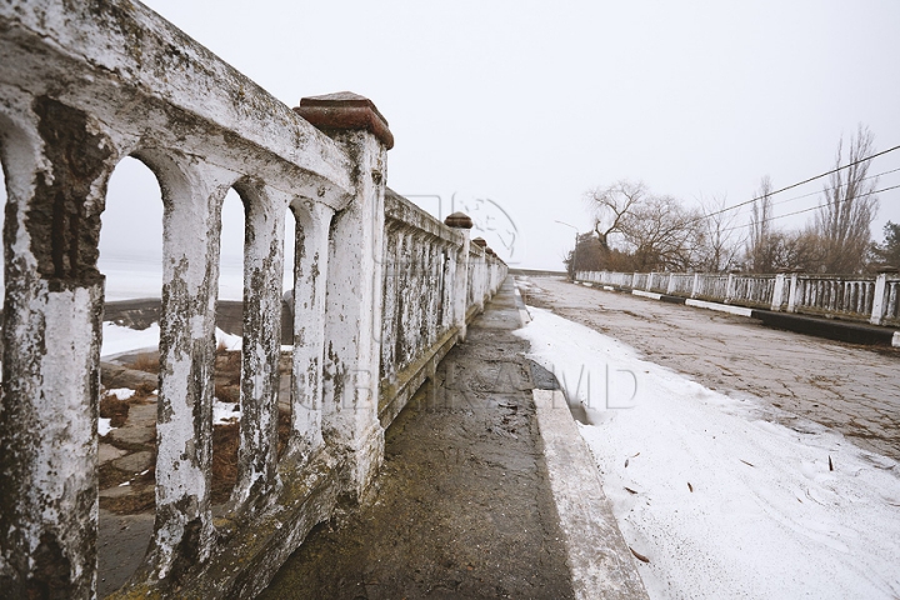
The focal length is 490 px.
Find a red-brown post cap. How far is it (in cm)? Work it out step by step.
Location: (345, 115)
Endpoints: (300, 103), (393, 135)
Apparent span = √((393 − 300)² + (135 − 103)²) = 98 px
True span ≈ 26.3 cm
Depth = focal length × true span / apparent span = 490 × 26.3 / 98 = 131.5 cm
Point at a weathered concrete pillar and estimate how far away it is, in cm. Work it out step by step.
Location: (188, 368)
Endpoints: (176, 578), (195, 161)
Apparent span = √((195 − 176)² + (578 − 161)²) = 417 px
True span ≈ 82.0 cm
Depth = focal length × true span / apparent span = 490 × 82.0 / 417 = 96.4 cm
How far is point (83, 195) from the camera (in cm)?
80.6
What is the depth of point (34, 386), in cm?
79.1
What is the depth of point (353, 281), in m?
1.351
